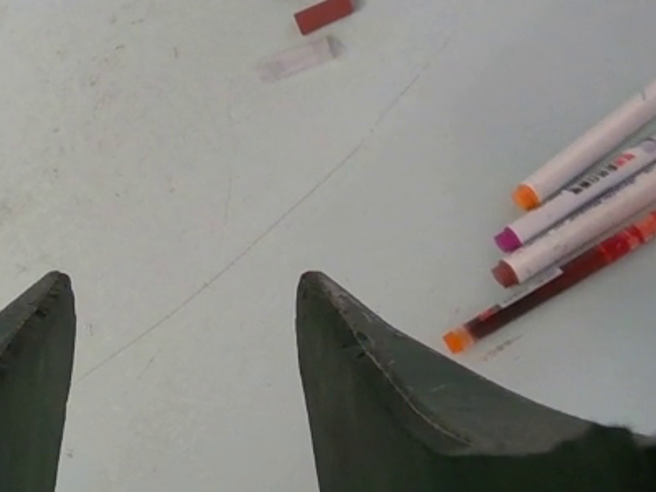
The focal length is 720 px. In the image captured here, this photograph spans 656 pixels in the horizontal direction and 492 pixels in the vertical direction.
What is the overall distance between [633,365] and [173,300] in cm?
20.7

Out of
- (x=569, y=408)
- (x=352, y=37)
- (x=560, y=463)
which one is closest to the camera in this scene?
(x=560, y=463)

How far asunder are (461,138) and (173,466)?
0.692ft

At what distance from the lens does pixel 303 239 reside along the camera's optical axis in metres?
0.360

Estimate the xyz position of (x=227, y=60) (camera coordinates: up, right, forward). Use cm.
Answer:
(10.4, -5.6, 39.2)

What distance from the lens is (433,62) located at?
373 millimetres

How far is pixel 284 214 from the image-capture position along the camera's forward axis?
36.5 centimetres

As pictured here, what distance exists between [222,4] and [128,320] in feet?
0.617

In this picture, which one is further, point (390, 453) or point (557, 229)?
point (557, 229)

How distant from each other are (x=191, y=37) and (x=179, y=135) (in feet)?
0.201

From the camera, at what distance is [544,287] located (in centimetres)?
33.1

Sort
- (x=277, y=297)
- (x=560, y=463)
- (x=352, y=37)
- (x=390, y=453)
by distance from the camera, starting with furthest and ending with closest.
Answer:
(x=352, y=37) > (x=277, y=297) > (x=390, y=453) > (x=560, y=463)

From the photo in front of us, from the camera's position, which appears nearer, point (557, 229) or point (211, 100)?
point (557, 229)

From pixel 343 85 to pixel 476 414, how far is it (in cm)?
31.3

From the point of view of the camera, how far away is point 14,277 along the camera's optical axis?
380 mm

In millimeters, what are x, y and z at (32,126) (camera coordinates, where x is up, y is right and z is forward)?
(72, -178, 403)

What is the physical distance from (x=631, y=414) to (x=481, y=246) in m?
0.090

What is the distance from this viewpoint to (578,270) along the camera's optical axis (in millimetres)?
331

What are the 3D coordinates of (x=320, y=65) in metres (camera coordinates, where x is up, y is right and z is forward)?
(0.096, -0.005, 0.382)

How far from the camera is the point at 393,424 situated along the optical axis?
0.081 meters

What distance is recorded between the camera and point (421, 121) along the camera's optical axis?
14.39 inches

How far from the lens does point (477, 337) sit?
33.2cm

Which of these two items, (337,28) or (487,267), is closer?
(487,267)
